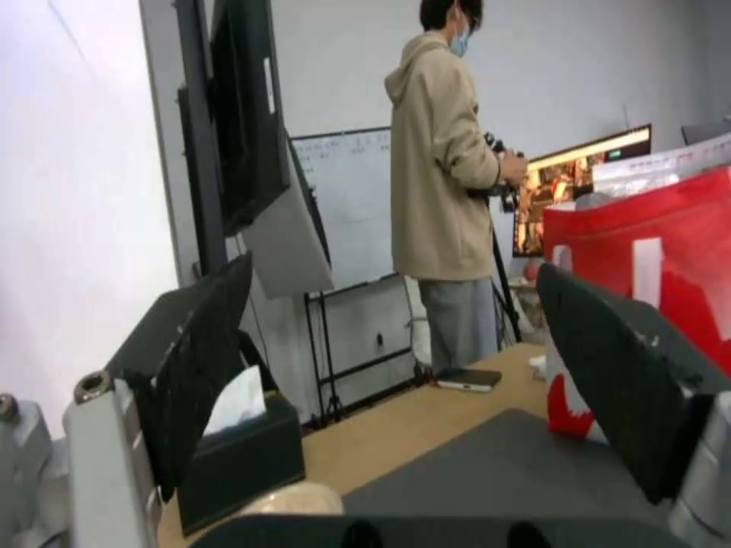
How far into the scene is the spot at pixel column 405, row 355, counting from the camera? 135.3 inches.
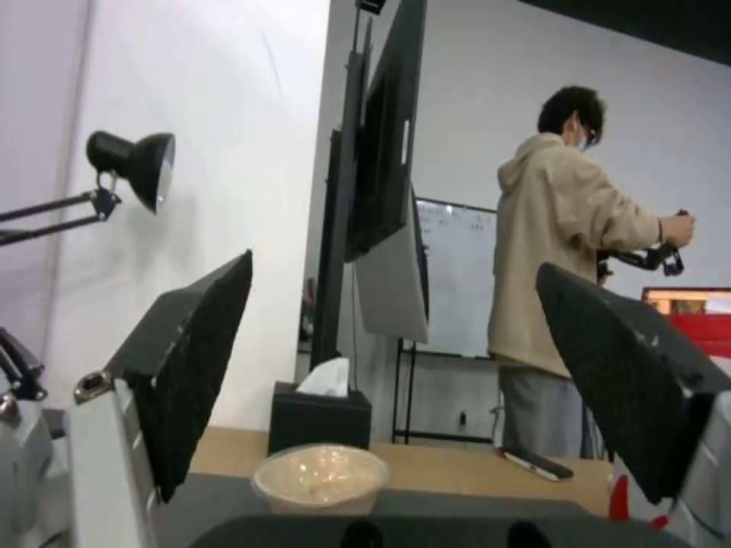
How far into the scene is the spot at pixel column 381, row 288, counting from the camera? 80.4 inches.
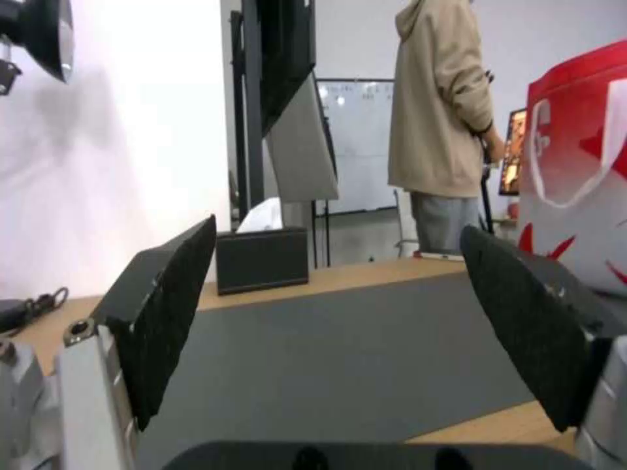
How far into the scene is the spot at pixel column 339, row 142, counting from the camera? 118.6 inches.
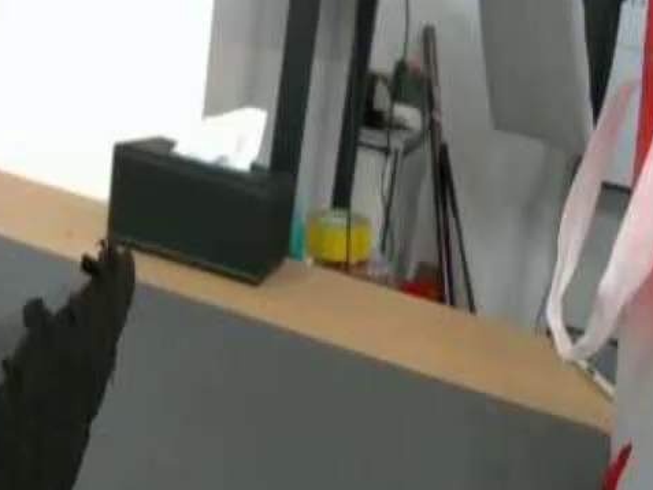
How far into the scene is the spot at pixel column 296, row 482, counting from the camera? 17.9 inches.
